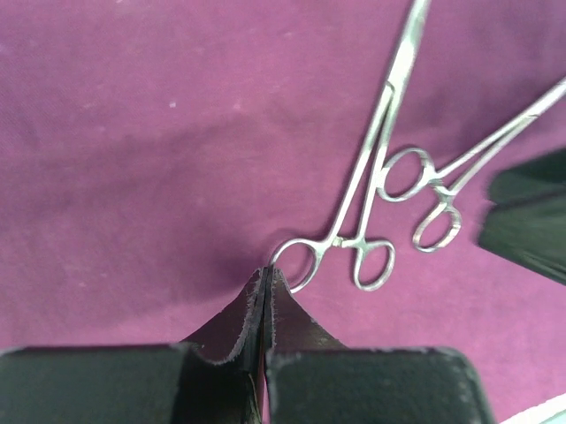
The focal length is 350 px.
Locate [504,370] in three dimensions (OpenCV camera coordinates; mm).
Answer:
(175, 127, 277)

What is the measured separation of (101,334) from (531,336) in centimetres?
30.0

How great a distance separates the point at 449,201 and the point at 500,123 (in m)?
0.044

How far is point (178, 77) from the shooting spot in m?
0.111

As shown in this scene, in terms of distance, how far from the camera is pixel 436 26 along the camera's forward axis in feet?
0.438

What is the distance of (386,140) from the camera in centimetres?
14.8

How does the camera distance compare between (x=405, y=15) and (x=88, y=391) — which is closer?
(x=88, y=391)

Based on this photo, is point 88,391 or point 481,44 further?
point 481,44

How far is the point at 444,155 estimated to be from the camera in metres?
0.162

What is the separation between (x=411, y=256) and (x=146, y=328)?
135 mm

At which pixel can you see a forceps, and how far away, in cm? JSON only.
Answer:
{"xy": [380, 132], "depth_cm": 14.5}

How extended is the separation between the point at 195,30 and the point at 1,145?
0.069 meters

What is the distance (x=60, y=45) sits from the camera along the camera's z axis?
98 millimetres

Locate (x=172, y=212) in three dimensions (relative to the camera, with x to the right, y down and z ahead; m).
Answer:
(-0.044, -0.001, 0.130)

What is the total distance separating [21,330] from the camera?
0.428 ft

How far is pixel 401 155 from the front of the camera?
0.154 metres

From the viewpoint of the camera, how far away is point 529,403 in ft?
1.055
